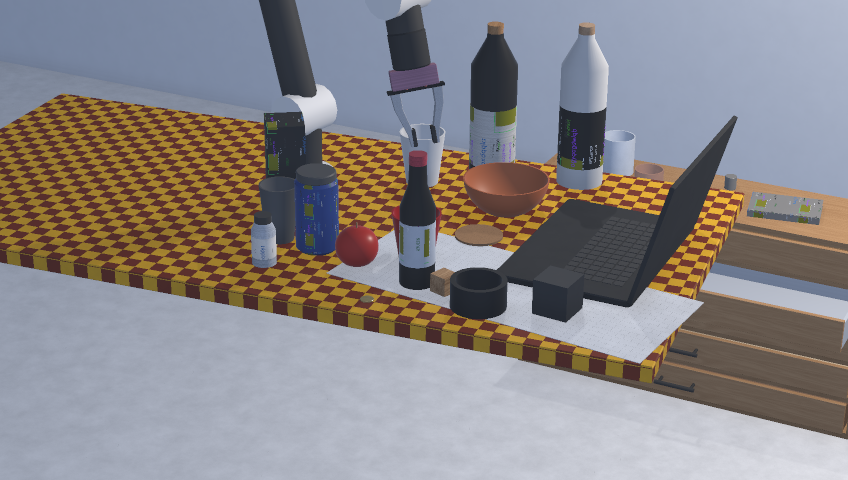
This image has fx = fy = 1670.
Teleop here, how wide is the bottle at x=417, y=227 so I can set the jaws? around 0.2 ft
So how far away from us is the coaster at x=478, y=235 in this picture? around 9.7 ft
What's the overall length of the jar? around 0.5 ft
